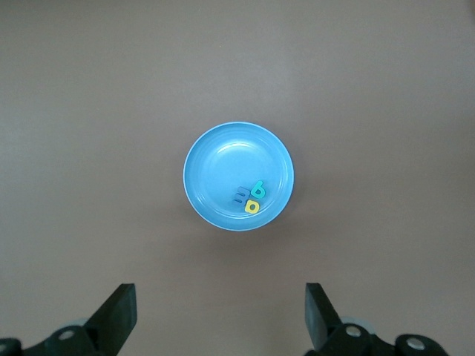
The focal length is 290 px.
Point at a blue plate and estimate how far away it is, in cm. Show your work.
Pixel: (238, 157)
Endpoints: (183, 176), (293, 176)
Size in pixels = 293 - 183 = 110 px
Real size ~ 19.5 cm
Depth = focal length * real size / size in pixels = 290 * 19.5 / 110 = 51.4 cm
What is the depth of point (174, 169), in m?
0.539
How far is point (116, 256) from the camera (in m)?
0.570
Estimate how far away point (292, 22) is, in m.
0.494
